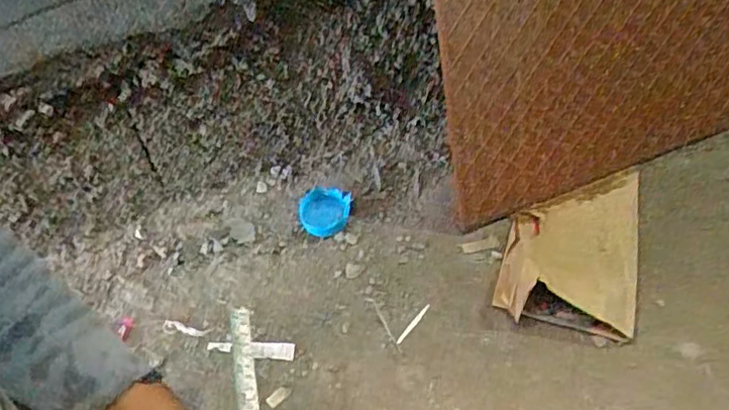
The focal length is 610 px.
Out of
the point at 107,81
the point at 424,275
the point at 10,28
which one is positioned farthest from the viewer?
the point at 424,275

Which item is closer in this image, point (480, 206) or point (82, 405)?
point (82, 405)

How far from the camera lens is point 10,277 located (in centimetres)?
32.9

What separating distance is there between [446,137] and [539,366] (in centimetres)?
31.6

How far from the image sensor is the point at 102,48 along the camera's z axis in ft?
1.83

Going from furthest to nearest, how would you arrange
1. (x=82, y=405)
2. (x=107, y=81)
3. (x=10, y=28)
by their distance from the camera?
(x=107, y=81), (x=10, y=28), (x=82, y=405)

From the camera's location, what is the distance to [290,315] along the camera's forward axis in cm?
65.2

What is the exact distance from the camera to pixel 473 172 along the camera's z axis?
2.324 feet

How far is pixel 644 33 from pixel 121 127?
58.4cm

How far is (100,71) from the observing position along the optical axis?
57.6cm

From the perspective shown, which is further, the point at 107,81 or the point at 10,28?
the point at 107,81

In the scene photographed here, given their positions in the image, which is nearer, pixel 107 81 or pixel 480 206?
pixel 107 81

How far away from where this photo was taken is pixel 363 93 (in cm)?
73.1

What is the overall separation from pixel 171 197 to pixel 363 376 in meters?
0.31

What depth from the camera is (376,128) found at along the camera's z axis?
766 mm

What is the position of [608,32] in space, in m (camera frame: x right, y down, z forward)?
(0.266, -0.188, 0.666)

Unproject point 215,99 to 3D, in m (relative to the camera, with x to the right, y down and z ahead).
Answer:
(-0.160, -0.114, 0.659)

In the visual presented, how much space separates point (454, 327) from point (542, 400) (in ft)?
0.35

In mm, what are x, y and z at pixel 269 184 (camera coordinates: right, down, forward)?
(-115, -25, 738)

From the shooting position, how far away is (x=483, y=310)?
62.9cm

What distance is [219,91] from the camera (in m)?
0.65

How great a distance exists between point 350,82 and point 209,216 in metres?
0.23

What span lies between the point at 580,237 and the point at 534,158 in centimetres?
10.5
